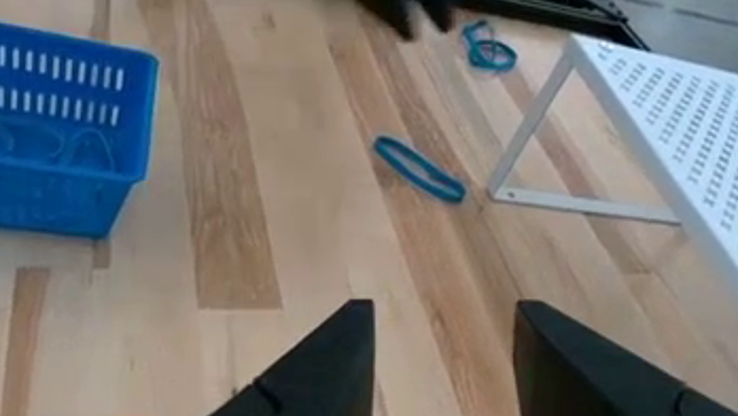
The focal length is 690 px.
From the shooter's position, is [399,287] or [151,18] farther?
[151,18]

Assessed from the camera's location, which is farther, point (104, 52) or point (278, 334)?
point (104, 52)

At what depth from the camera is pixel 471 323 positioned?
1.387 feet

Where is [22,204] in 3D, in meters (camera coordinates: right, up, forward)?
(-0.171, 0.002, 0.342)

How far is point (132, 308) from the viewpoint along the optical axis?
1.153ft

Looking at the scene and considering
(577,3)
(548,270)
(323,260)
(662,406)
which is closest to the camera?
(662,406)

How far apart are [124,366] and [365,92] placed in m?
0.32

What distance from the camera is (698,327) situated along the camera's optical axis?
0.49 metres

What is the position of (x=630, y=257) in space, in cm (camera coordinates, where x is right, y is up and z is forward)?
(20.3, -3.9, 52.9)

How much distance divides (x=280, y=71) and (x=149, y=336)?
275mm

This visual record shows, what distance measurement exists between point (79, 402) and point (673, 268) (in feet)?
1.43

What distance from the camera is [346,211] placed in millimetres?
459

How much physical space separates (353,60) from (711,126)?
30.4cm

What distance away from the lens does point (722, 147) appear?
39.2 cm

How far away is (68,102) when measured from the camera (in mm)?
416

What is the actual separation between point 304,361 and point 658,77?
0.41 meters

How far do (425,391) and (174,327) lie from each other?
0.448 feet

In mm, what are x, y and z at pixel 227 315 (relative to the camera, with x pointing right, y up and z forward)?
(-75, -57, 368)

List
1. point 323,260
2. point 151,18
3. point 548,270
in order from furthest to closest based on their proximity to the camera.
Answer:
point 151,18, point 548,270, point 323,260

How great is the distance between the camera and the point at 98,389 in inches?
12.41

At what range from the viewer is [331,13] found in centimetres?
64.9

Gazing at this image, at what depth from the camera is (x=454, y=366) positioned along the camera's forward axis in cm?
39.5
